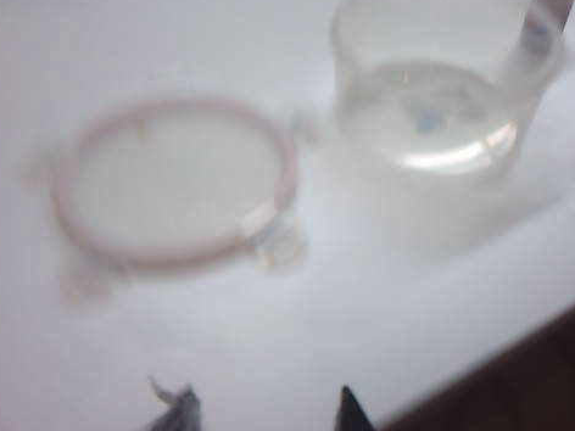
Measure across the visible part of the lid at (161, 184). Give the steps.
Actual size ≈ 15.9 cm
Edge pixels: (56, 207), (295, 157)
Size in pixels = √((295 − 56)² + (207 − 157)²) = 244 px
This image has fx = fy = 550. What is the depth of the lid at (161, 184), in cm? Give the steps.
Depth = focal length × actual size ÷ size in pixels = 550 × 15.9 ÷ 244 = 35.8 cm
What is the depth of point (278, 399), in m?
0.28
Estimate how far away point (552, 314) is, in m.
0.31
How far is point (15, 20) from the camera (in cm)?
52.2
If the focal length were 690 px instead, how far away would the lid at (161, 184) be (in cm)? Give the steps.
Depth = focal length × actual size ÷ size in pixels = 690 × 15.9 ÷ 244 = 45.0 cm
